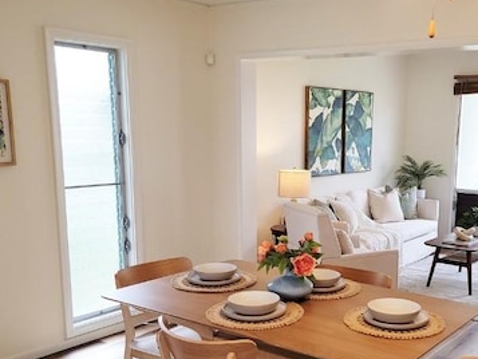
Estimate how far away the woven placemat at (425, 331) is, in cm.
216.1
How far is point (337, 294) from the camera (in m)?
2.60
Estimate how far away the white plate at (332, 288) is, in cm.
262.3
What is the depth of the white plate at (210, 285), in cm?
275.7
